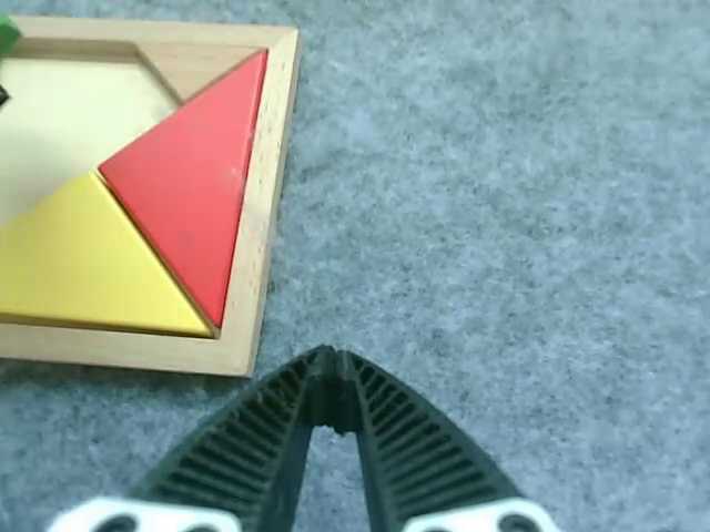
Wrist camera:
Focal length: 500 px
Question: If you stretched a string from the red triangle @ (194, 188) straight to point (417, 387), how long would it be?
Answer: 9.1 cm

Question: If I'm looking through this camera, how far away is point (305, 201)?
Answer: 16.3 cm

Question: Quick one: depth of the red triangle @ (194, 188)?
Answer: 15.6 cm

